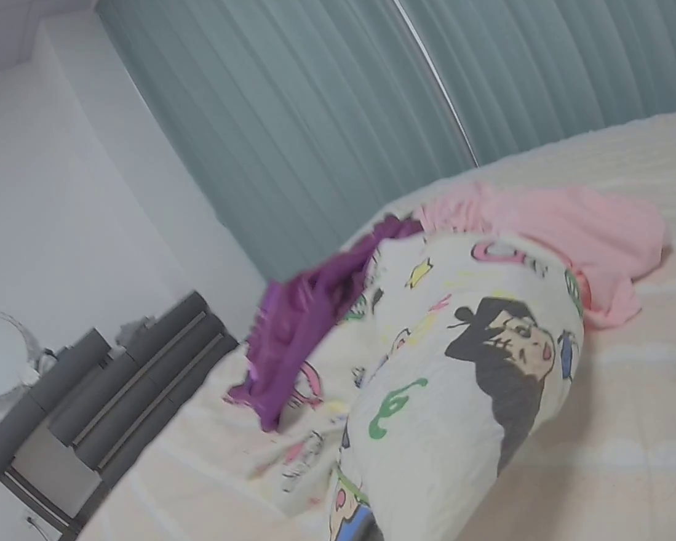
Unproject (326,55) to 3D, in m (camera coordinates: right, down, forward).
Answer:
(-0.078, -1.004, 1.399)

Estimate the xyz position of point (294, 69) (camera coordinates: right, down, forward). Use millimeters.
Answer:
(-231, -992, 1500)

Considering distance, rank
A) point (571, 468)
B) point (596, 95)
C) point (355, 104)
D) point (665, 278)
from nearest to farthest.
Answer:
point (571, 468)
point (665, 278)
point (596, 95)
point (355, 104)

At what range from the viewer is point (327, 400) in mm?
250

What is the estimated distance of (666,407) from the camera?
100mm

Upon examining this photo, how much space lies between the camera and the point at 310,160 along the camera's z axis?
1.720 meters

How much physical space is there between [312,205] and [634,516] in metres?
1.869

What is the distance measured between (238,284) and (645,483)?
232.1cm

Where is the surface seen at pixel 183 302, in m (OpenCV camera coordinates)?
(-0.980, 0.169, 1.950)

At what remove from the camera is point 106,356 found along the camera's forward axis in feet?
5.038

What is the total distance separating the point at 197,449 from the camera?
0.363 metres

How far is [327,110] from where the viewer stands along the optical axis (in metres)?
1.536

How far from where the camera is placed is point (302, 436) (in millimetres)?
219

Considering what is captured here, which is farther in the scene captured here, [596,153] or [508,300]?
[596,153]

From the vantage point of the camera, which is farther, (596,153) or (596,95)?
(596,95)

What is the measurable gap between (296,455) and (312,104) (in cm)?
165.5

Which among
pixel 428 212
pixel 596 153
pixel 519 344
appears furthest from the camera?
pixel 596 153

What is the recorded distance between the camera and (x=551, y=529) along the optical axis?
89 millimetres

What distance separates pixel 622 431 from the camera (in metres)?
0.107

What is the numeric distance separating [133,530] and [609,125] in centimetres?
172.5

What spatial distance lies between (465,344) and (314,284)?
239 millimetres

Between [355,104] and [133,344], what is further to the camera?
[133,344]

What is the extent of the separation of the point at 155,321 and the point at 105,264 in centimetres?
59.8
